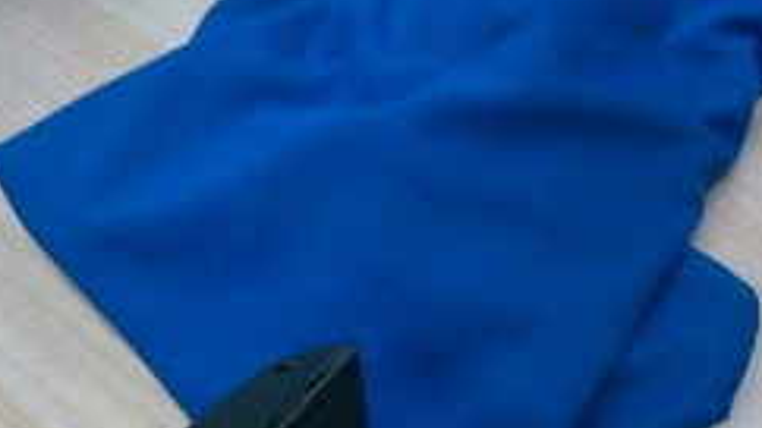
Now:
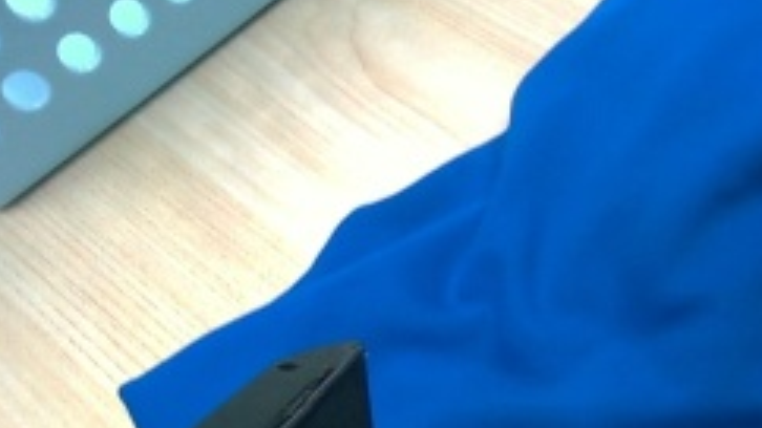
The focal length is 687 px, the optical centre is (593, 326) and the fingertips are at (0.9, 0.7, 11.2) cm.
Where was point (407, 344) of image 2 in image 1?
[268, 97]
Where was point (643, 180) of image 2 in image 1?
out of view
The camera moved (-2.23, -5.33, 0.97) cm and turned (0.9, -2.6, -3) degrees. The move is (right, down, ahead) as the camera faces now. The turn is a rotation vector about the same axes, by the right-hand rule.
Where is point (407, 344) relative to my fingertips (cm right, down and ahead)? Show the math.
Match in image 1: (268, 97)
Lens distortion: small
With the camera's turn undone = (268, 97) rotated by (-0.9, 2.6, 3) degrees = (319, 98)
Shift in y = 98 - 344 = -246 px
Pixels from centre = 98 - 326 = -228 px
Depth = (focal length × move down - pixels from centre × move ahead) / shift = (687 × (-5.33) - (-228) × 0.97) / (-246) = (-3661.71 - (-221.16)) / (-246) = -3440.55 / (-246) = 14.0 cm
Right of the camera = (x - centre x) × depth / focal length = (407 - 593) × 14.0 / 687 = -3.8 cm
Down from the camera = (y - centre y) × depth / focal length = (344 - 326) × 14.0 / 687 = 0.4 cm
From the fingertips = (right, down, depth) - fingertips = (-3.8, 0.4, 14.0) - (0.9, 0.7, 11.2) = (-4.7, -0.3, 2.8) cm
Is that point where the fingertips would close? no
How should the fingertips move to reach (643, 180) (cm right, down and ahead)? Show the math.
Match in image 1: out of view, so can't triangulate
Estimated depth ≈ 13.7 cm
Right of the camera = (x - centre x) × depth / focal length = (643 - 593) × 13.7 / 687 = 1.0 cm
Down from the camera = (y - centre y) × depth / focal length = (180 - 326) × 13.7 / 687 = -2.9 cm
From the fingertips = (right, down, depth) - fingertips = (1.0, -2.9, 13.7) - (0.9, 0.7, 11.2) = (0.1, -3.6, 2.5) cm
Is that point where the fingertips would close? no
